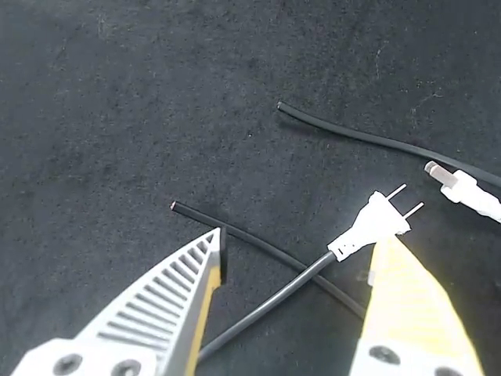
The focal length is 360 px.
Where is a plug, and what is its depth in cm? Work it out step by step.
Pixel: (459, 188)
Opposite edges: (458, 202), (471, 176)
Span in the image = sqrt((471 - 458)^2 + (202 - 176)^2) = 29 px
Real span: about 1.5 cm
Depth = focal length * real span / span in the image = 360 * 1.5 / 29 = 18.6 cm
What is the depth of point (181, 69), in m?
0.22
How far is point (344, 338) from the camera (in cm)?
17.0
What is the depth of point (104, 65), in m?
0.23
